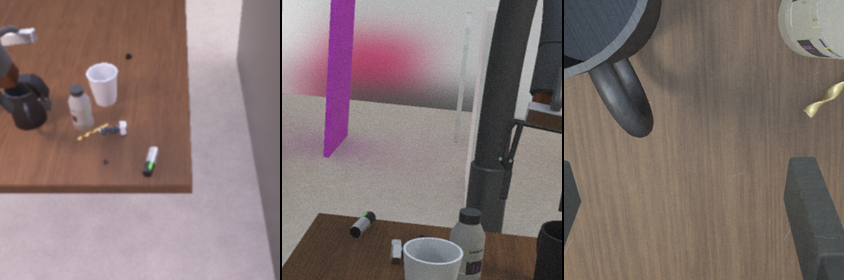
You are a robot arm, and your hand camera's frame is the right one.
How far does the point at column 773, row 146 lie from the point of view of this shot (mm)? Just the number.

242

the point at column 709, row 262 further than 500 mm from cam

No.

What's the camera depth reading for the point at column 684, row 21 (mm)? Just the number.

217

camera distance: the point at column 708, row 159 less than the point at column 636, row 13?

No.

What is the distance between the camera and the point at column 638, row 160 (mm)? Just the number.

236

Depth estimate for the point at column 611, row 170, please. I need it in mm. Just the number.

236

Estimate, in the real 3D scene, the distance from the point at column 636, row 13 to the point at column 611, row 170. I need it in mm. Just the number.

135

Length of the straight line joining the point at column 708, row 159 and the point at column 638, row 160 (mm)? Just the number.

46

